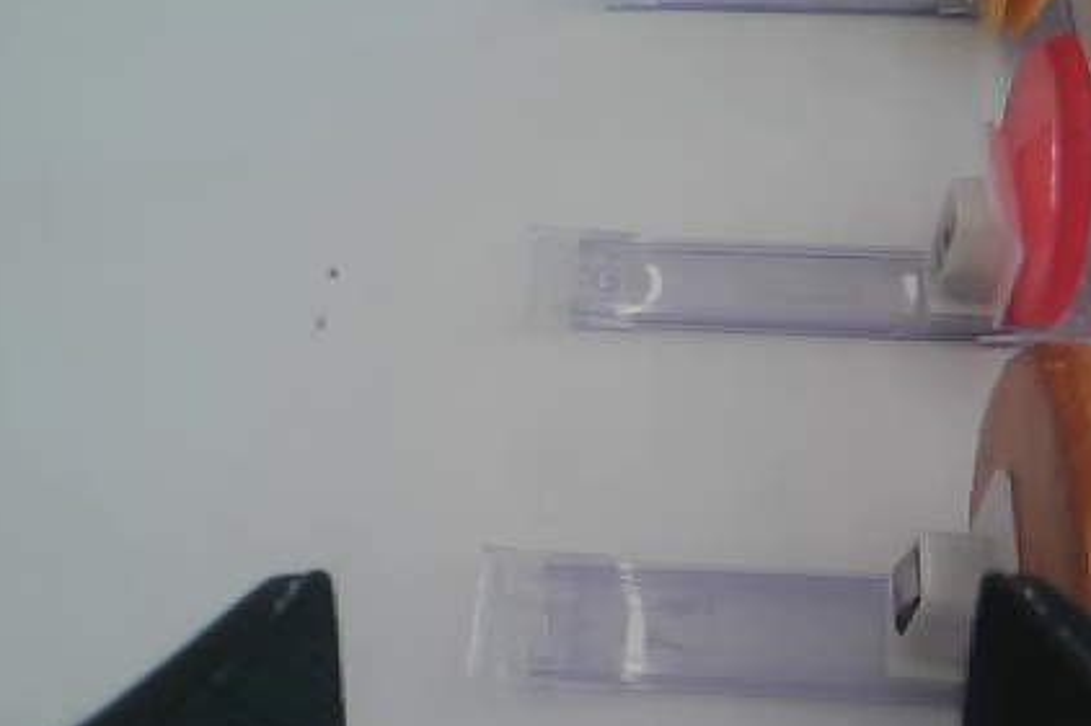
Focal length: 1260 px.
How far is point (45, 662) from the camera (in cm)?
32.6
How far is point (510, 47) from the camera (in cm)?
46.5
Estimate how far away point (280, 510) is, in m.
0.352
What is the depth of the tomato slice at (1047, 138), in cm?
34.4
